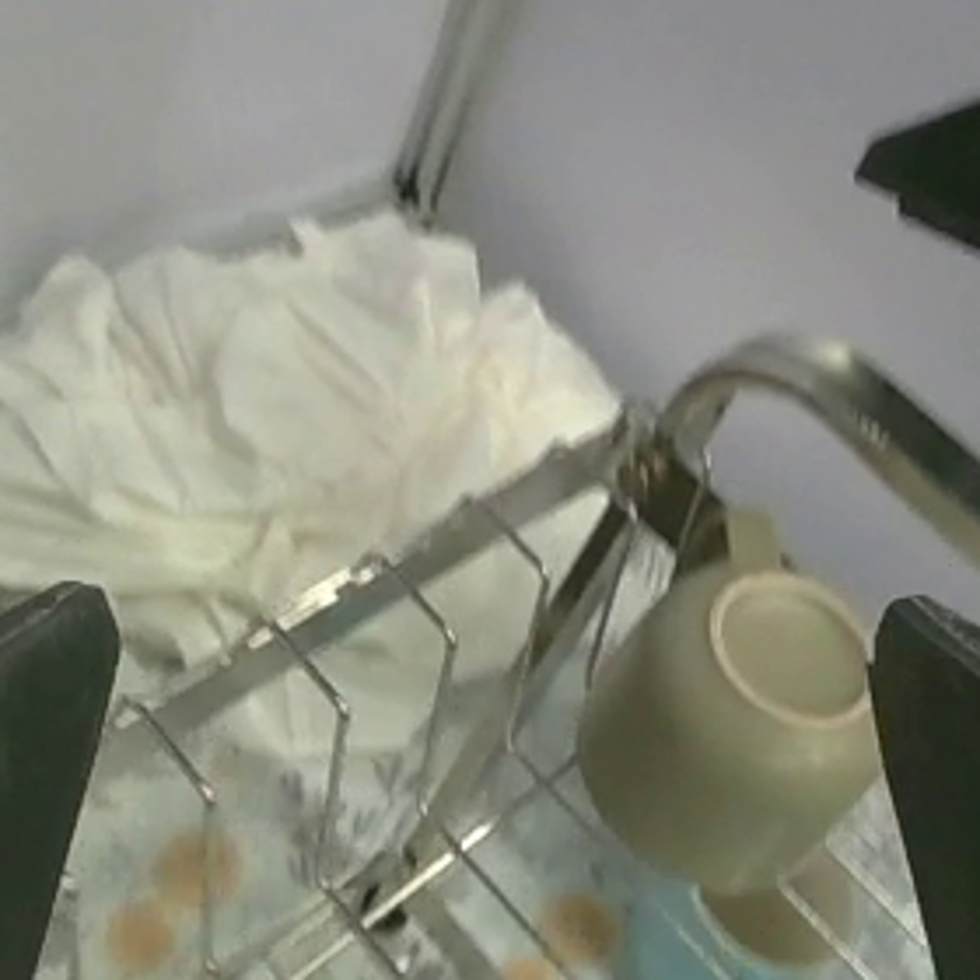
Since the mug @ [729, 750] won't move, the cloth @ [201, 435] must go to the right in the image to meet it.
the depth move for the cloth @ [201, 435] to reach the mug, relative to the camera, is closer
The answer for where the mug is vertically in the image relative to the cloth @ [201, 435] is down.
